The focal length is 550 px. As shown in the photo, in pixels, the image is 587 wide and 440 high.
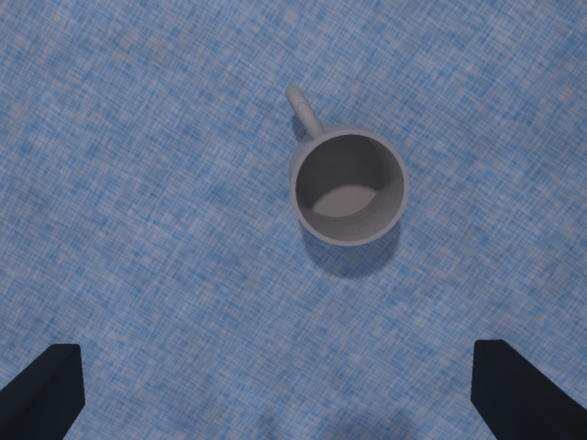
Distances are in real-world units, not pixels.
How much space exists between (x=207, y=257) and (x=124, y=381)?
0.129m

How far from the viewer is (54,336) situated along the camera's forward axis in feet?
1.431

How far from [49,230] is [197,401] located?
0.601ft

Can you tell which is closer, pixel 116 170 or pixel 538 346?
pixel 116 170

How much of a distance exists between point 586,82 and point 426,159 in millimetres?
124

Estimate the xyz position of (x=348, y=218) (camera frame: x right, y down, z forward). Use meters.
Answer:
(0.041, -0.001, 0.406)

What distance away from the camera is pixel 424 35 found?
394 mm

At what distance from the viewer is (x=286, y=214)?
0.420m

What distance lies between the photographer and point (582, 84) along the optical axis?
0.405 m

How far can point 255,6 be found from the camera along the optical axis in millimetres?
386

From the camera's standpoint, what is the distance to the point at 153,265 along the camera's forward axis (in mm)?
425

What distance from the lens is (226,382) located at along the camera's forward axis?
1.473 feet

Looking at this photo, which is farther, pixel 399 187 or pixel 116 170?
pixel 116 170

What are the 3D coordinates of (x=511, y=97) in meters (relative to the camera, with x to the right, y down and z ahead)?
(0.158, -0.089, 0.405)

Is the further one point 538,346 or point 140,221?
point 538,346

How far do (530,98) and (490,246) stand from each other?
0.371ft

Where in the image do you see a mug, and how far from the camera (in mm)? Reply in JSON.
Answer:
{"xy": [344, 179], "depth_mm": 411}

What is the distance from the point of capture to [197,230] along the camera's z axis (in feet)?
1.379
